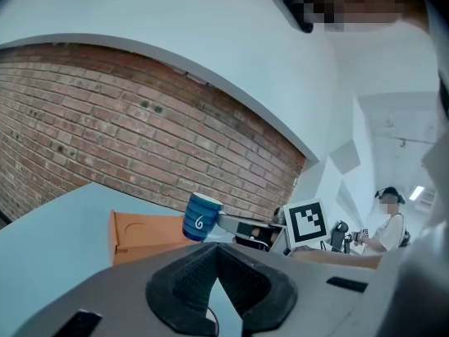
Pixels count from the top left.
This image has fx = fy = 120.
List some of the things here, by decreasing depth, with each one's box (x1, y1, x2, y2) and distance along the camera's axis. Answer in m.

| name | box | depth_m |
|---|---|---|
| blue cup | [183, 192, 223, 242] | 0.236 |
| orange cardboard box | [108, 210, 197, 265] | 0.225 |

